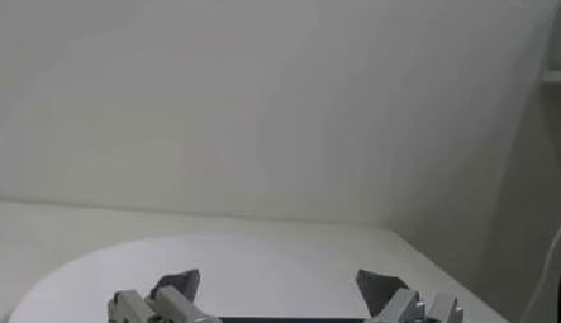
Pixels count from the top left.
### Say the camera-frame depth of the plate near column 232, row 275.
43.1 cm.

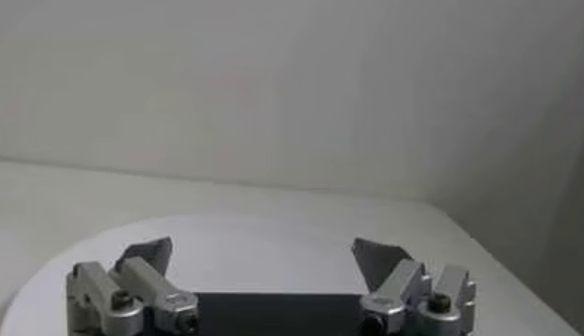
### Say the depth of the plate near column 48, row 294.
32.0 cm.

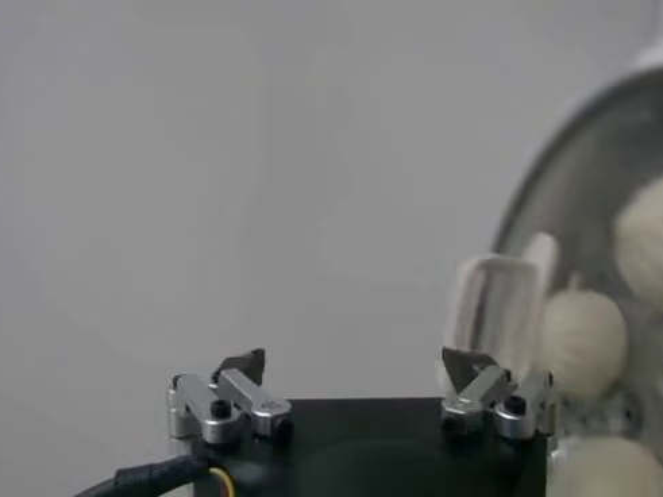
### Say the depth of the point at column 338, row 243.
57.4 cm.

